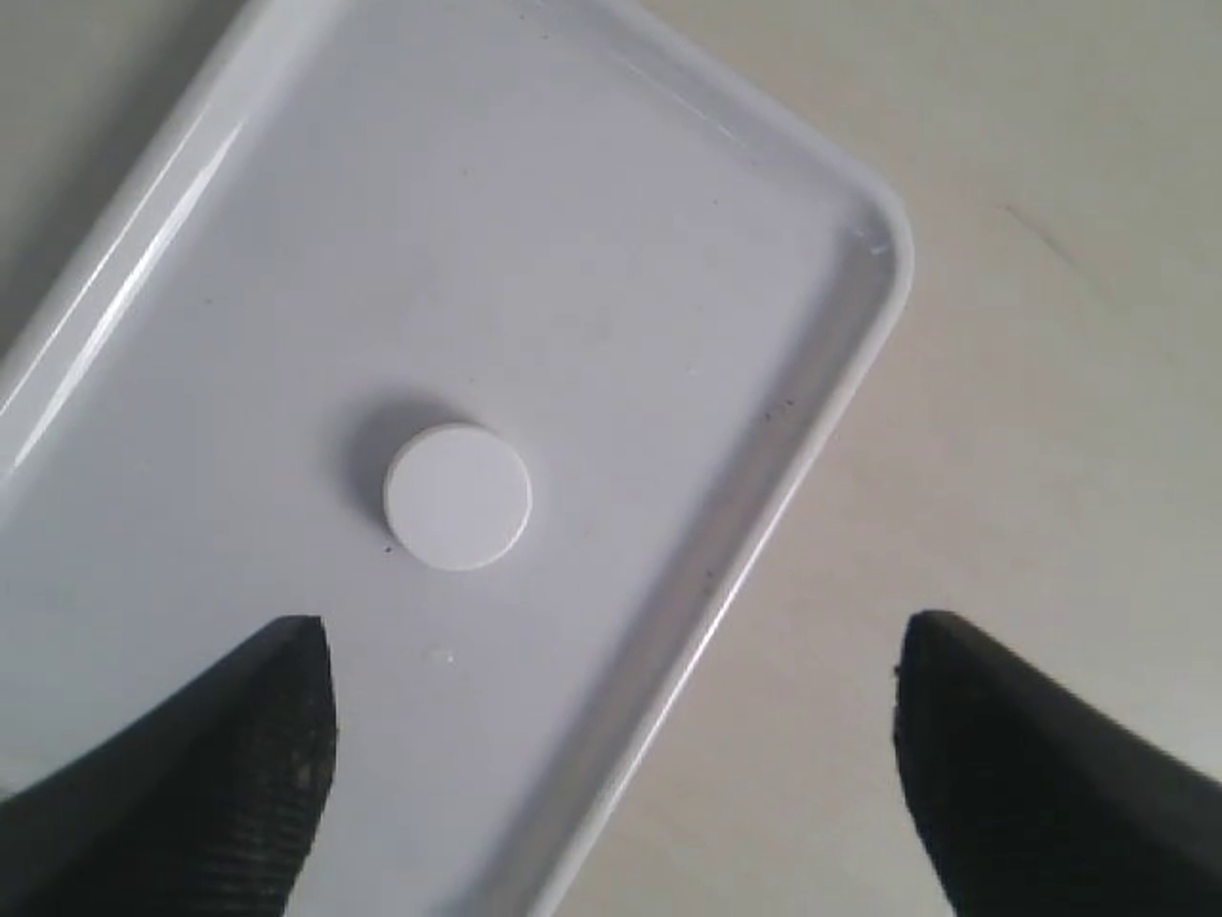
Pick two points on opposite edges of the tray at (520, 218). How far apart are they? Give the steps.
Physical size ~ 19.8 cm
Edge pixels: (77, 255), (714, 625)
Size in pixels = sqrt((714 - 77)**2 + (625 - 255)**2) = 737 px
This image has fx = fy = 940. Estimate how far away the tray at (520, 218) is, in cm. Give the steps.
Depth = focal length * physical size / size in pixels = 940 * 19.8 / 737 = 25.3 cm
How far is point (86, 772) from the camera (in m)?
0.081
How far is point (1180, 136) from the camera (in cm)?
30.5
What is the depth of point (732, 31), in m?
0.281
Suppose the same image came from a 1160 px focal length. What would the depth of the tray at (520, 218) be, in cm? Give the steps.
Depth = focal length * physical size / size in pixels = 1160 * 19.8 / 737 = 31.2 cm
